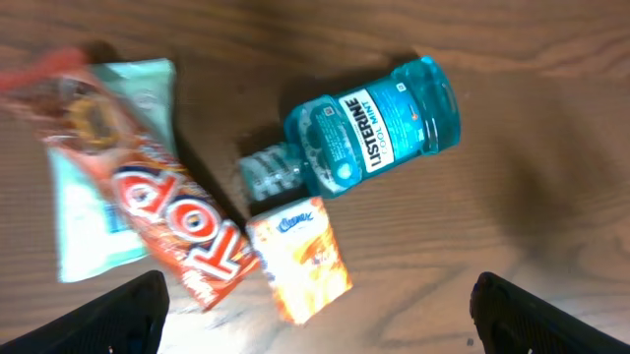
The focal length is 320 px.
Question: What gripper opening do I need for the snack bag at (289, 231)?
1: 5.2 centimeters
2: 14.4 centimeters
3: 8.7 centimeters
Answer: 1

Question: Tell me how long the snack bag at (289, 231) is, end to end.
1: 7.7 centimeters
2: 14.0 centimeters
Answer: 1

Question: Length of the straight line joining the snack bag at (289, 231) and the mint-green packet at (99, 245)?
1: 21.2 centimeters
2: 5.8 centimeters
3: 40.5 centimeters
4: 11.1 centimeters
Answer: 4

